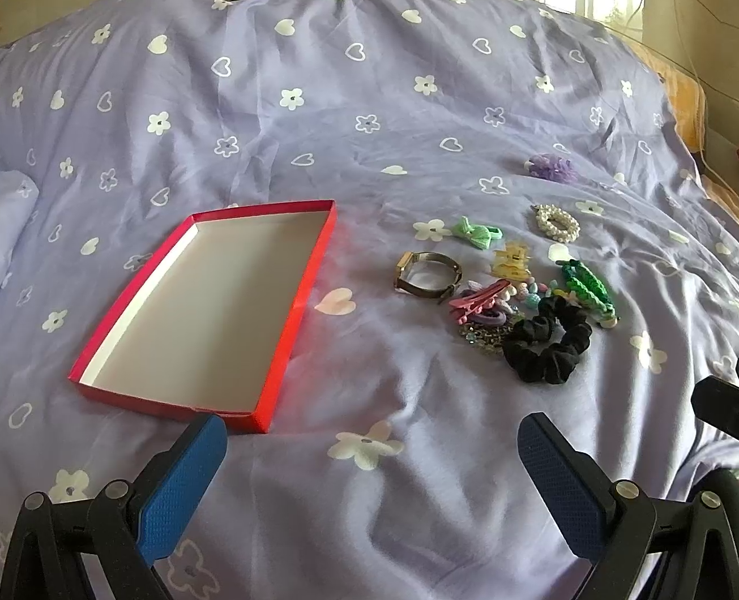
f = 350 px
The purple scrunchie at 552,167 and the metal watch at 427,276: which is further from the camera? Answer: the purple scrunchie
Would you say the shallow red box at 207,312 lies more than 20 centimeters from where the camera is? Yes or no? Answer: yes
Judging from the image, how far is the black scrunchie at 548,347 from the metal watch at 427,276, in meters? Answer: 0.137 meters
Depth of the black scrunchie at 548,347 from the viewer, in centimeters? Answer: 22.2 centimeters
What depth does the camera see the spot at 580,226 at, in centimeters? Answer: 37.2 centimeters
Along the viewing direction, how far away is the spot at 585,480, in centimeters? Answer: 6.5 centimeters
